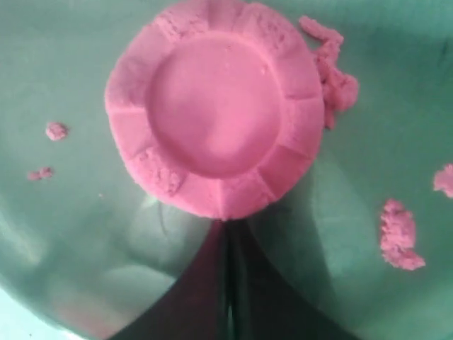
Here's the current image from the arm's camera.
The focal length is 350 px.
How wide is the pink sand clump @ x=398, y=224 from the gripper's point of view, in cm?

1.2 centimeters.

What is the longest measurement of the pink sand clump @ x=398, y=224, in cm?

2.4 centimeters.

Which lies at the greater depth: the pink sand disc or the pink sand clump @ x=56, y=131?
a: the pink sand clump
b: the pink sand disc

a

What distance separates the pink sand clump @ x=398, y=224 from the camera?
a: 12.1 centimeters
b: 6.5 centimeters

a

